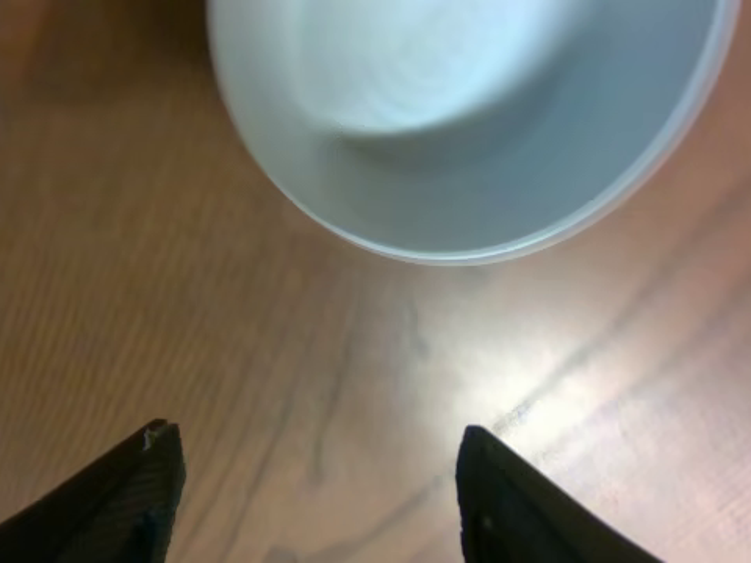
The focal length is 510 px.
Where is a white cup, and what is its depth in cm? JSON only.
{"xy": [454, 124], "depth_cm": 17.0}
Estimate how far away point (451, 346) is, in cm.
19.7
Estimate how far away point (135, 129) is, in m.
0.180
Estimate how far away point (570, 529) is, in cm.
6.0
